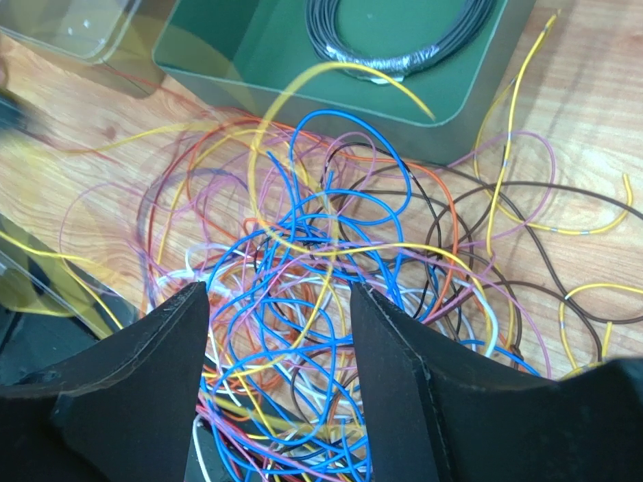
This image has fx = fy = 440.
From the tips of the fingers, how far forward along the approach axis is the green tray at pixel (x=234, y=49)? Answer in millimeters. Still 246 mm.
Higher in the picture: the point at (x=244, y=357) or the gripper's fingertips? In the picture, the gripper's fingertips appear higher than the point at (x=244, y=357).
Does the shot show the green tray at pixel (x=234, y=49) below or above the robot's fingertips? In the shot, the green tray at pixel (x=234, y=49) is above the robot's fingertips.
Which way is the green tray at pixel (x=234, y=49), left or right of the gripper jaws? I'm going with left.
